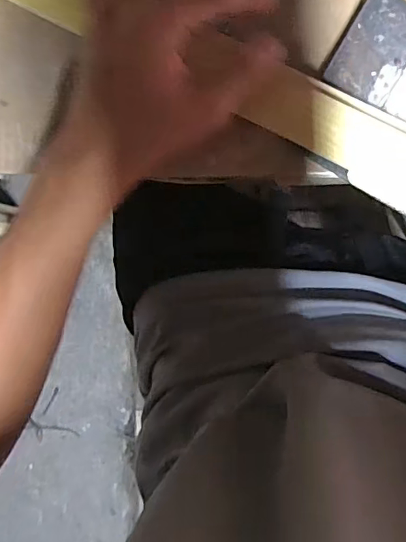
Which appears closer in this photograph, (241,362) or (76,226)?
(76,226)

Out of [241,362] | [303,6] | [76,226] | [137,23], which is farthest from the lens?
[241,362]

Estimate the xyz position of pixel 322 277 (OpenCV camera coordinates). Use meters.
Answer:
(0.108, 0.005, 0.441)

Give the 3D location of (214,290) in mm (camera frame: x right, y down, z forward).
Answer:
(12, 15, 448)

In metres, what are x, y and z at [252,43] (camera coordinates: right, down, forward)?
(0.025, -0.117, 0.238)

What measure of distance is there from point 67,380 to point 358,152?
1095mm

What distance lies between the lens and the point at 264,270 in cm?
45.5

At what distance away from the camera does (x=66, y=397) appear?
4.168 ft

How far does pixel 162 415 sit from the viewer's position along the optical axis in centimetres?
42.4

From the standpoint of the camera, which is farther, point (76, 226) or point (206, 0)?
point (76, 226)

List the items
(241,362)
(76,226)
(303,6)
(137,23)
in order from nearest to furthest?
(137,23) → (76,226) → (303,6) → (241,362)

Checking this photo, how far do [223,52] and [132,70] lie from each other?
0.048 m

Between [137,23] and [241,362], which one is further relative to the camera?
[241,362]

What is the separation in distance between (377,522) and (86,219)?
0.659 ft

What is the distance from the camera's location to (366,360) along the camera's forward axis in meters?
0.377

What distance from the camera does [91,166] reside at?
0.801 feet

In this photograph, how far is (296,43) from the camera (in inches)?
11.71

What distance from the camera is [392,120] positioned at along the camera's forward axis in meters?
0.278

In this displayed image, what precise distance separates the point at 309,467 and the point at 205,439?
0.266 ft

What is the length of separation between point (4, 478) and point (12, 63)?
115.6 centimetres

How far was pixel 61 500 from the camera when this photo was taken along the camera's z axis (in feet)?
4.339

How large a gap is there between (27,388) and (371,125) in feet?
0.844

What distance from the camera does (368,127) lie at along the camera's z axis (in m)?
0.280
